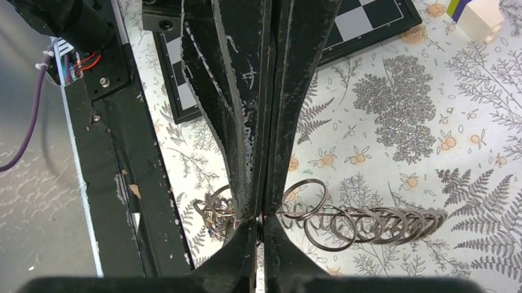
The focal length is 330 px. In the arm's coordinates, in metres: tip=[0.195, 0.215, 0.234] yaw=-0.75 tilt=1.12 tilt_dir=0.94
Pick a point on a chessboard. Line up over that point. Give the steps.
Chessboard: at (373, 19)
Going straight down, the gripper lands at: (313, 241)
Error right in the image ~ 0.082 m
Error up in the image ~ 0.254 m
Image right, in the arm's axes = (cos(yaw), sin(yaw)) = (cos(-0.75), sin(-0.75)) = (0.732, -0.682)
Image up, in the arm's axes = (-sin(yaw), cos(yaw)) = (0.682, 0.732)
Move = error right * image right + error up * image up = 0.082 * (0.732, -0.682) + 0.254 * (0.682, 0.732) = (0.233, 0.130) m
New position = tip + move = (0.195, 0.215) + (0.233, 0.130) = (0.428, 0.345) m
Length of the move = sqrt(0.233**2 + 0.130**2) = 0.267 m
Lined up already (within 0.02 m)? 0.267 >= 0.02, so no
